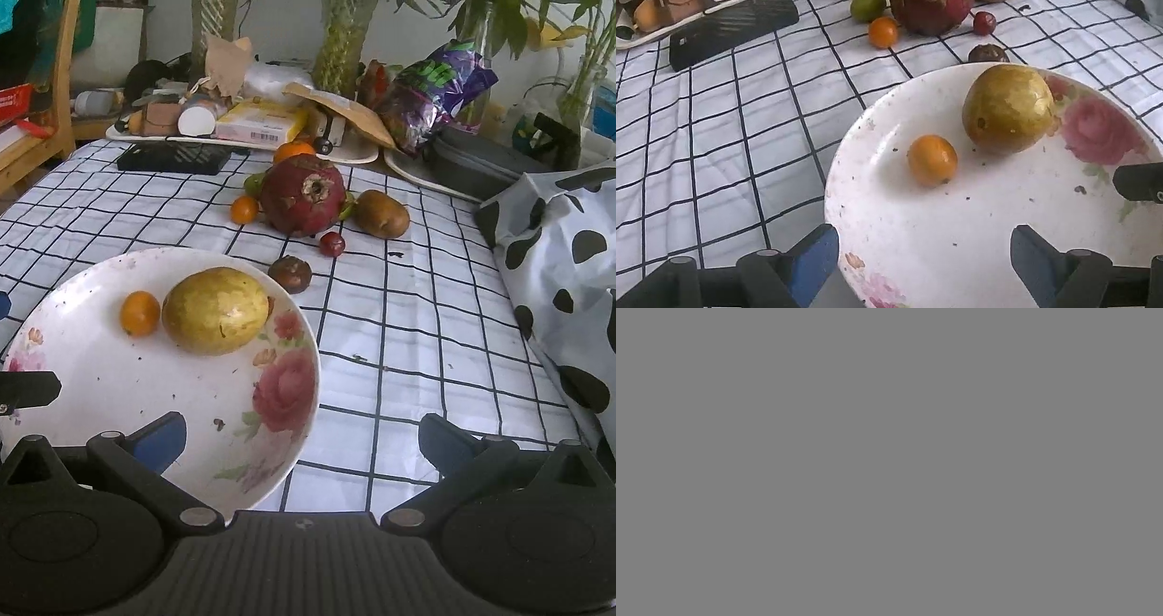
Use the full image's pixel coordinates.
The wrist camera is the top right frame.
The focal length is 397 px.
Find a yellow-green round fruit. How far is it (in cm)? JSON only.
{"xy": [1007, 108], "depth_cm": 22.0}
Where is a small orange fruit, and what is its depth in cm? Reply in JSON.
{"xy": [884, 32], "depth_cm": 33.6}
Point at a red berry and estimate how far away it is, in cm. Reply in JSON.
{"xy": [985, 23], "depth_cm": 34.9}
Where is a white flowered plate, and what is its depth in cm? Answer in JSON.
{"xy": [982, 267], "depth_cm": 20.5}
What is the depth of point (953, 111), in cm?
27.1
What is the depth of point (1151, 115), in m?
0.283
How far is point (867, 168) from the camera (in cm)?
23.7
